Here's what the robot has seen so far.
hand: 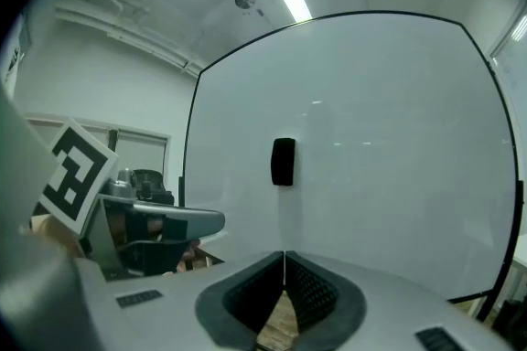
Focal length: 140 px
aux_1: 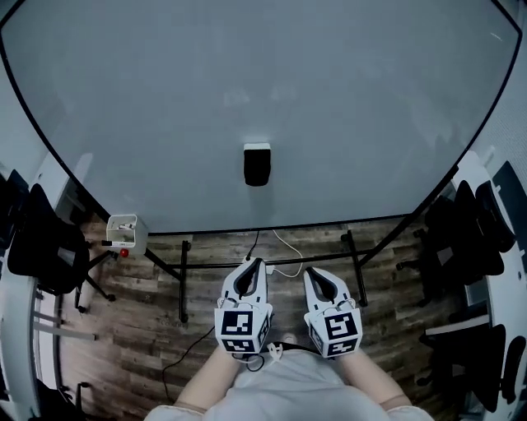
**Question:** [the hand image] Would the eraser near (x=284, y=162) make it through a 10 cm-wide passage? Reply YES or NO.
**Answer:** YES.

